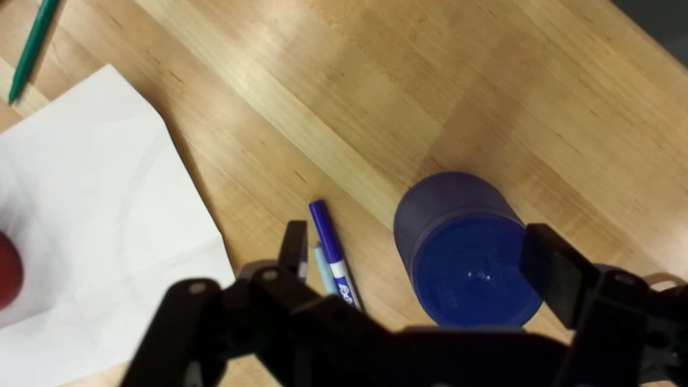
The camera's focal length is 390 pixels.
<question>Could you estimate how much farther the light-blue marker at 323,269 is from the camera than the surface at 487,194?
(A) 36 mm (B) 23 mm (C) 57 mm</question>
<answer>C</answer>
